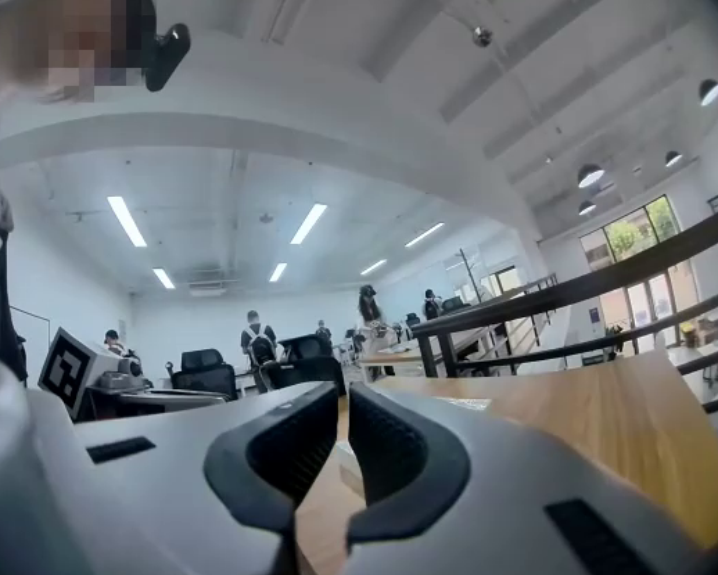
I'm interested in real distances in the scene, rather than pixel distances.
* **Distance (the point at [376, 208], the point at [178, 226]):** 4.2 metres.
* **the point at [277, 144] / the point at [374, 142] distance:** 0.7 metres.
* **depth of the point at [270, 220]:** 2.9 metres.
* **the point at [397, 122] z-depth:** 1.8 metres.
* **extra camera distance the point at [376, 208] compared to the point at [244, 202]:** 1.6 metres.
* **est. distance the point at [397, 122] to the point at [270, 220]:** 2.2 metres.
* **greater camera distance (the point at [374, 142], the point at [178, 226]):** The point at [178, 226].
